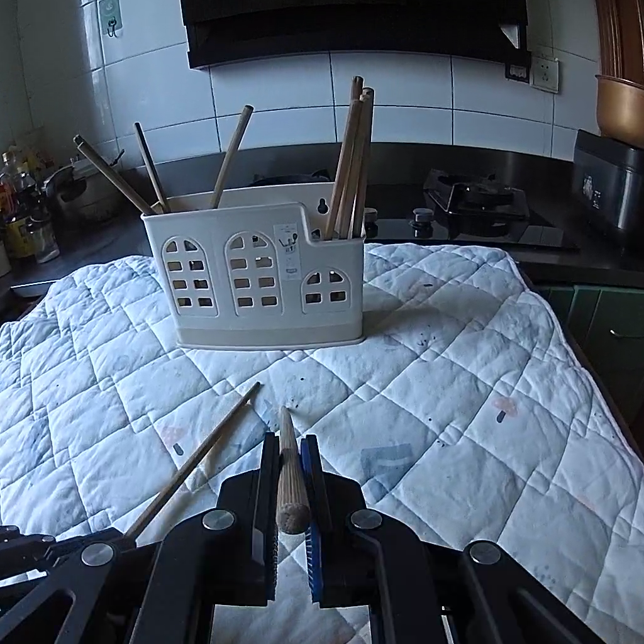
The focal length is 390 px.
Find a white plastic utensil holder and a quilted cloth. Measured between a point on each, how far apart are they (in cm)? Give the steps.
White plastic utensil holder: pixel (248, 273), depth: about 33.2 cm
Quilted cloth: pixel (465, 416), depth: about 27.9 cm
Offset across the image: about 21.0 cm
Depth offset = 33.2 - 27.9 = 5.3 cm
Straight-line distance = sqrt(offset across the image^2 + depth offset^2) = sqrt(21.0^2 + 5.3^2) = 21.7 cm
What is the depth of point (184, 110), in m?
0.928
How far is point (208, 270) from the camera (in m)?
0.335
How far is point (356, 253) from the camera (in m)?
0.320
